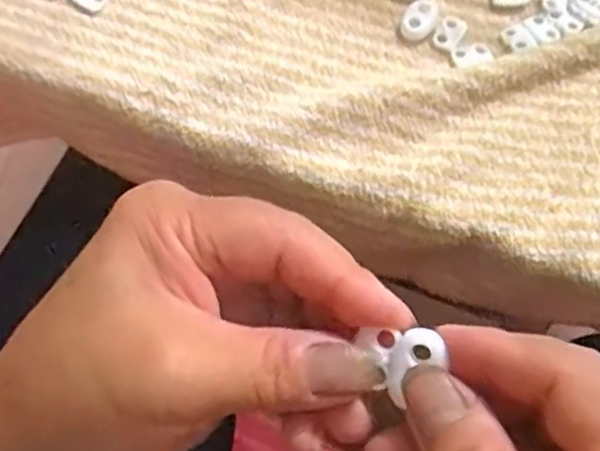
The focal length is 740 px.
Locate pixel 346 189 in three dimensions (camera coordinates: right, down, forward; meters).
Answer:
(0.021, -0.016, 0.331)

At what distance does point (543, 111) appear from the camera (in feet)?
1.129

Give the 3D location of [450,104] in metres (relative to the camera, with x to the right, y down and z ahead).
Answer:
(0.069, -0.055, 0.339)

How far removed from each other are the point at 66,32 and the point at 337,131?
14.2 cm

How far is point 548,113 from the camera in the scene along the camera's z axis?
1.127 ft

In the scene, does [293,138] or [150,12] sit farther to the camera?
[150,12]

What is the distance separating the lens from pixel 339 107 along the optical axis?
0.337 metres

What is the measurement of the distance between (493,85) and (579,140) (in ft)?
0.153

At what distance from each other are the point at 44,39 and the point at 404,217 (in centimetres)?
19.3

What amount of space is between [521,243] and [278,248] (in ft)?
0.513

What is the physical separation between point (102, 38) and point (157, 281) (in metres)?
0.210

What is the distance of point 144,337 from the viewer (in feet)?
0.593

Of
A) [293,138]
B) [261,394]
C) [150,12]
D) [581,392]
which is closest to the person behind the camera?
[581,392]

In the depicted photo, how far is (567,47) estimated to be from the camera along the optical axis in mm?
346

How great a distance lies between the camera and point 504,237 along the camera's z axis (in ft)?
1.039

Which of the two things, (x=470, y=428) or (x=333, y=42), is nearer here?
(x=470, y=428)

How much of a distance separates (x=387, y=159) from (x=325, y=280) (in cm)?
14.8

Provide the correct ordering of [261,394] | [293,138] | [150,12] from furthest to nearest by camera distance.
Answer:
1. [150,12]
2. [293,138]
3. [261,394]

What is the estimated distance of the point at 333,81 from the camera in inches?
13.83

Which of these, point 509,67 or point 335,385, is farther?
point 509,67

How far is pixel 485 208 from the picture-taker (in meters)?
0.321

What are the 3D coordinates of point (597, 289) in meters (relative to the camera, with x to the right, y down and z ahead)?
(0.128, 0.028, 0.313)

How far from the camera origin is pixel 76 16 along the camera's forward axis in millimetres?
369
